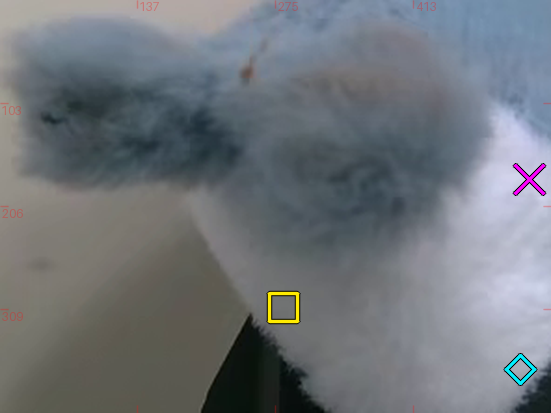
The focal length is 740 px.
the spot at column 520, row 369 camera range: 2.4 inches
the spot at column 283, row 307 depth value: 2.4 inches
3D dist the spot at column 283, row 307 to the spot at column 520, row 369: 0.8 inches
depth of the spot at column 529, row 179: 2.3 inches
